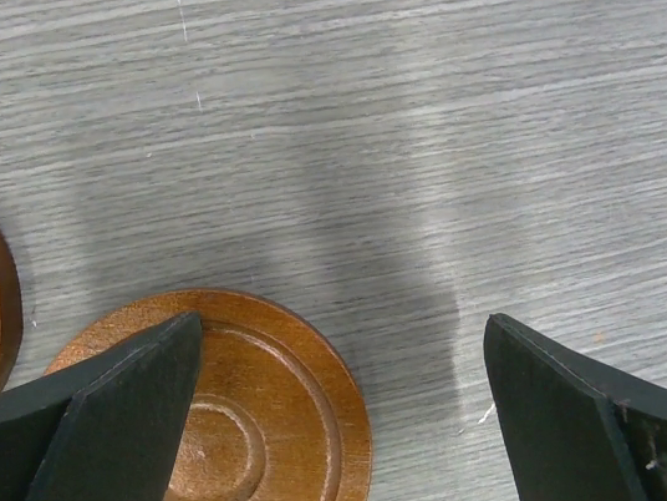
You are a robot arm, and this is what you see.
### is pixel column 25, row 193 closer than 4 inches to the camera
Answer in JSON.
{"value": false}

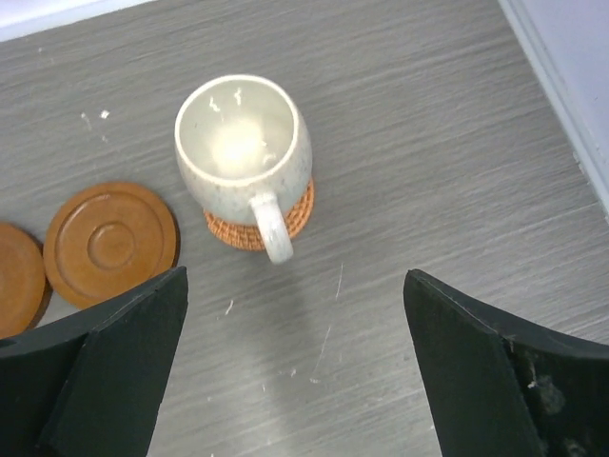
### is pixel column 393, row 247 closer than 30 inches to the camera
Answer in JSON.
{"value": true}

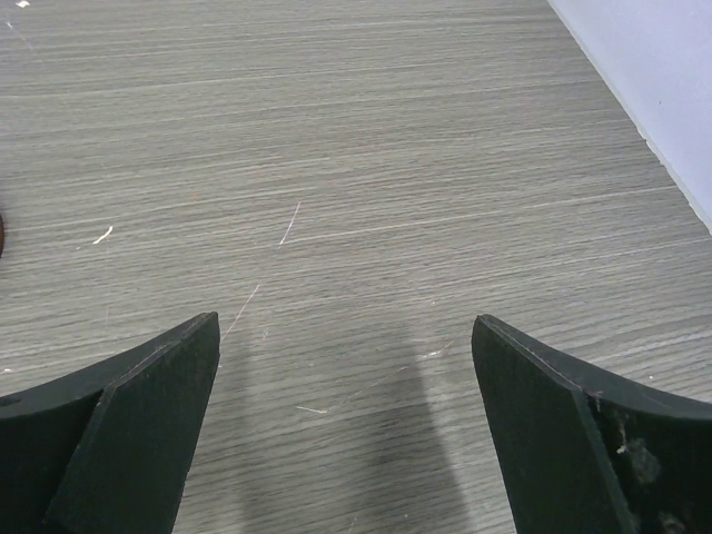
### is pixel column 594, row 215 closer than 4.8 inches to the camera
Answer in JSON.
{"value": false}

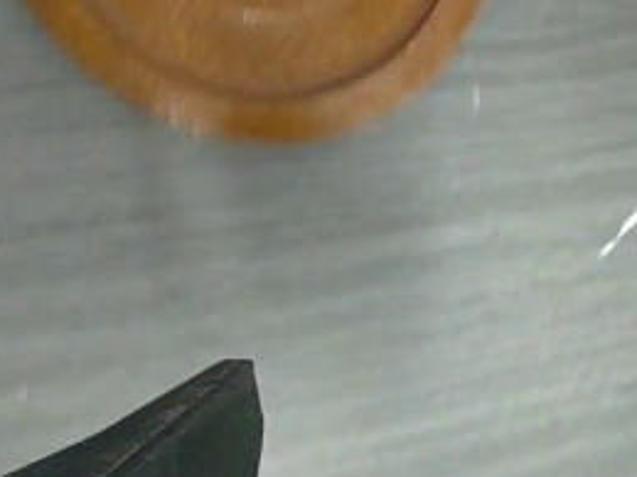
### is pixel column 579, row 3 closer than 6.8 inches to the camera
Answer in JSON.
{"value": false}

